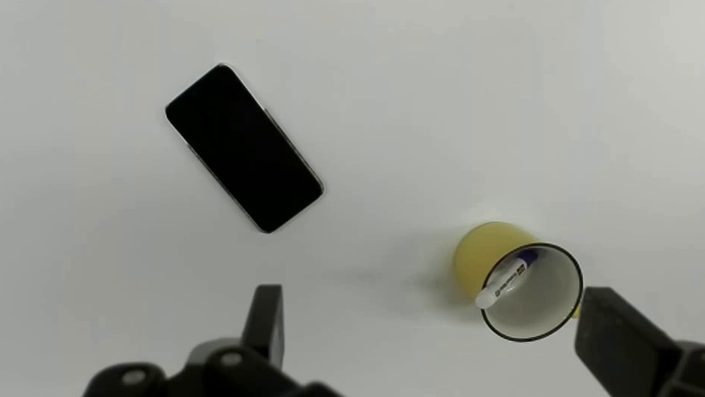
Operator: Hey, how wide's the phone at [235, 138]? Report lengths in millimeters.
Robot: 73 mm
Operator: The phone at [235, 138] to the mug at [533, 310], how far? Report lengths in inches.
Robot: 12.7 in
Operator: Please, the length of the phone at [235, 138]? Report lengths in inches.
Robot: 5.8 in
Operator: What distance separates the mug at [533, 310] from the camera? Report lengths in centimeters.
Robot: 53.0 cm
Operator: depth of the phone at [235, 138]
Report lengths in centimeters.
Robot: 49.0 cm
